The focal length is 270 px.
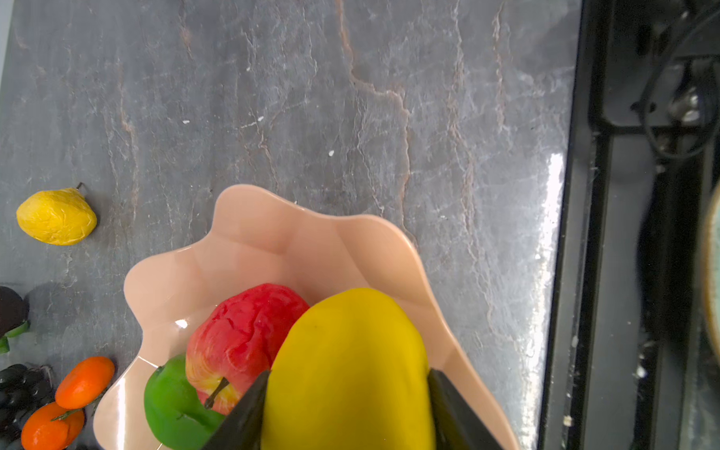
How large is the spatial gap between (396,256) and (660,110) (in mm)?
160

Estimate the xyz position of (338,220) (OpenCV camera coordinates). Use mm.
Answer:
(-12, -2, 147)

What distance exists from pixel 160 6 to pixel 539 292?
438 mm

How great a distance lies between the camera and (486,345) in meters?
0.170

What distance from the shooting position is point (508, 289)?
6.67 inches

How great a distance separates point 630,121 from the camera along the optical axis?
0.494ft

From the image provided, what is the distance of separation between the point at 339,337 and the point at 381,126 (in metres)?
0.161

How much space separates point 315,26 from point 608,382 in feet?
1.013

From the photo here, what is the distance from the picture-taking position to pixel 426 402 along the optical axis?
0.076 metres

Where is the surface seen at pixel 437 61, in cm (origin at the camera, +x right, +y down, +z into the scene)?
(5.6, -11.0, 19.4)

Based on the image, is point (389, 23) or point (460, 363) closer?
point (460, 363)

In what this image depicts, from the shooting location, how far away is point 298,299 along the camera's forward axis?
17.3 centimetres

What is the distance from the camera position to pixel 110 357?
270 mm

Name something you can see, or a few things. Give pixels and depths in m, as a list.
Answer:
- red apple (243, 335): 0.140 m
- peach fruit bowl (263, 236): 0.176 m
- smooth yellow lemon (347, 360): 0.076 m

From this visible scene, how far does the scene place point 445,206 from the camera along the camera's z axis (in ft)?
0.606

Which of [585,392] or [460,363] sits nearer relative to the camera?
[460,363]

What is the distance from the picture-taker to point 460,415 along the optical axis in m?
0.070

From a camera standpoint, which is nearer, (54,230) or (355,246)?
(355,246)
